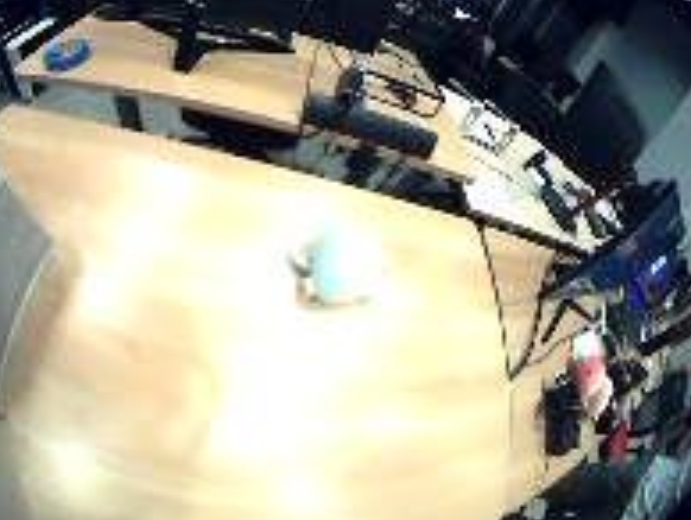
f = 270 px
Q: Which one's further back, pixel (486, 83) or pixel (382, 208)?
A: pixel (486, 83)
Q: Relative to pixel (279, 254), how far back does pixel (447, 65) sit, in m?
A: 1.740
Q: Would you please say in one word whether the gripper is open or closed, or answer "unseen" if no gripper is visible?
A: Unseen
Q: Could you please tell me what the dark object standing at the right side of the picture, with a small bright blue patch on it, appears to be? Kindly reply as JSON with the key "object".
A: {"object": "monitor"}
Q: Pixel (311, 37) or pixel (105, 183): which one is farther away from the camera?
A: pixel (311, 37)
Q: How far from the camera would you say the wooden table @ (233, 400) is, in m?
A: 0.316
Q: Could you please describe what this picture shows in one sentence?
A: A tilted, overexposed view shows a light wooden table with a small pale bluish object near its middle, surrounded by other desks holding dark equipment and assorted items.
